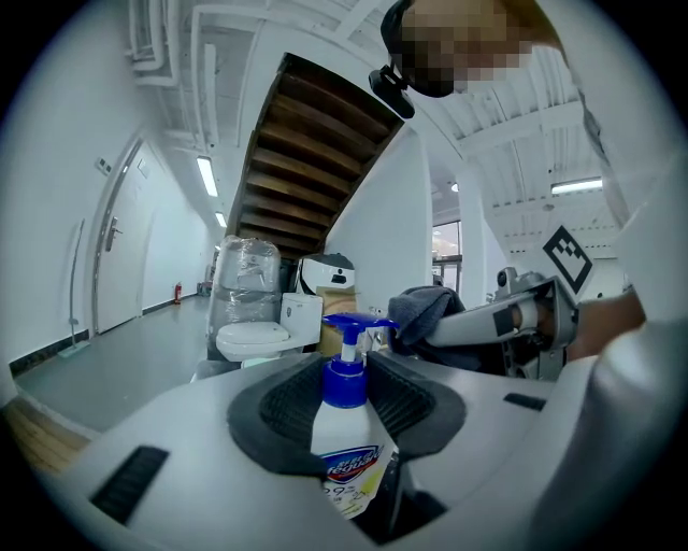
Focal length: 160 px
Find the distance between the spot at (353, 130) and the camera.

1.33 m

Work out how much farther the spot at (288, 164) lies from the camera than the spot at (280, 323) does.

0.22 m

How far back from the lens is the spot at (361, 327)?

0.10 m

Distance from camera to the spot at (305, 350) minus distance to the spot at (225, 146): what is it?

-0.32 m

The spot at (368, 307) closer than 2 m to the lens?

yes

